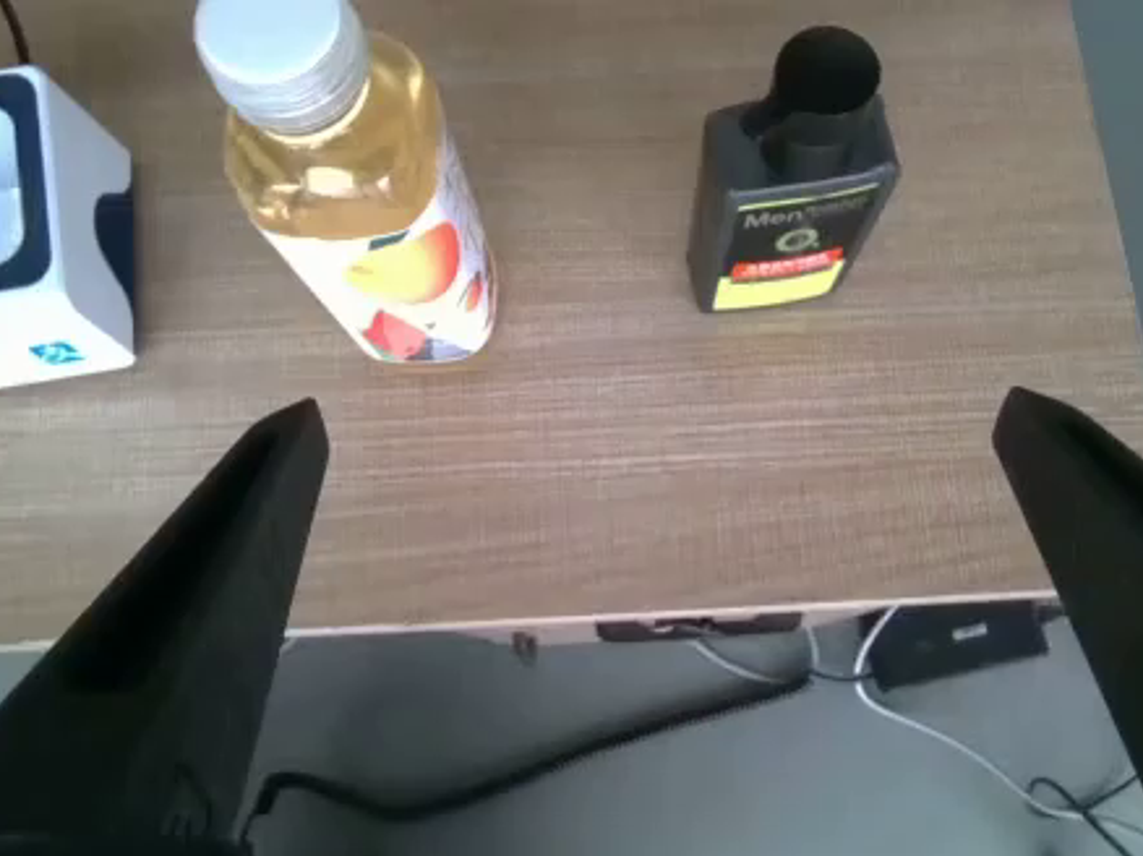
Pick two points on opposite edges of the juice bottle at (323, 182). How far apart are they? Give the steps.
Physical size: about 6.2 cm
Edge pixels: (245, 209), (451, 140)
Apparent size = sqrt((451 - 245)^2 + (209 - 140)^2) = 217 px
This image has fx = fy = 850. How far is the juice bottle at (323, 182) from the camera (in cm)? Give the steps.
Distance from the camera = focal length * physical size / apparent size = 850 * 6.2 / 217 = 24.3 cm
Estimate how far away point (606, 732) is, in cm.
101.7
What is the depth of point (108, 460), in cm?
37.2
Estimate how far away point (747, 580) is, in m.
0.348
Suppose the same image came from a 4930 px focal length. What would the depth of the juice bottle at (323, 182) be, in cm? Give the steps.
Distance from the camera = focal length * physical size / apparent size = 4930 * 6.2 / 217 = 140.9 cm
